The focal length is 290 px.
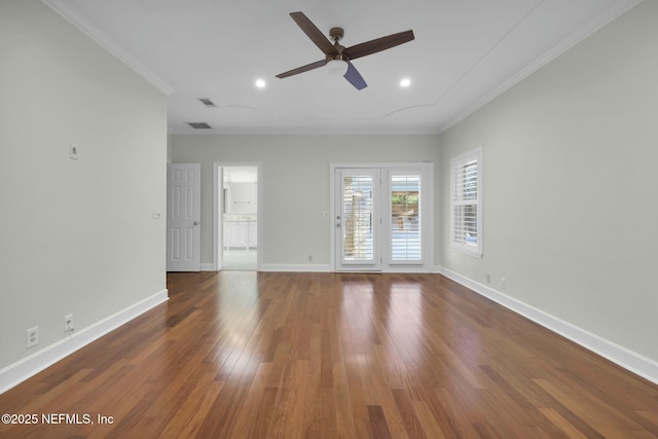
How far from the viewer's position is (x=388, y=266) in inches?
222

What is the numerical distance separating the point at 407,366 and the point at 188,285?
368 centimetres

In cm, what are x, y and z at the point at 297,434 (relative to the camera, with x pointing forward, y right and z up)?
(145, -15, -106)

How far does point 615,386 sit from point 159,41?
4508 mm

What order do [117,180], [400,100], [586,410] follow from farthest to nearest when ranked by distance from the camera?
[400,100]
[117,180]
[586,410]

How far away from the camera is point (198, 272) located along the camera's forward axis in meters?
5.51

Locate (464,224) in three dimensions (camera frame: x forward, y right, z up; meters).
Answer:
(4.73, 2.18, -0.08)

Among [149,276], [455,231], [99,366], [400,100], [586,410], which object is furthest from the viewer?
[455,231]

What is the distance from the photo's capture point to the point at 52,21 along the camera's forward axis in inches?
87.2

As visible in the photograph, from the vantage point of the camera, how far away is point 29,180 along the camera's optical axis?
203 cm

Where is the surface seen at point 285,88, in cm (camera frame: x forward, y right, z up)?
(379, -56, 169)

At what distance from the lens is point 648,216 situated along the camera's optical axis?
2.07 meters

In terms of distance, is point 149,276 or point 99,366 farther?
point 149,276

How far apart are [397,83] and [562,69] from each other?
65.0 inches

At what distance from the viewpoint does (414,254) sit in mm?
5633

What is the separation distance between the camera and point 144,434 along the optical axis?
1442 mm

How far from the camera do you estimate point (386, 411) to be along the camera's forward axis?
1619 mm

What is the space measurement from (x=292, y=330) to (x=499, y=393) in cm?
170

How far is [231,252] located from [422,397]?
7917mm

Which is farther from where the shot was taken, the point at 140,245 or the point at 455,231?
the point at 455,231

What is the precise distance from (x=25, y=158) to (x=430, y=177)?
17.7 ft

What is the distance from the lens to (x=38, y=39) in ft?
6.89
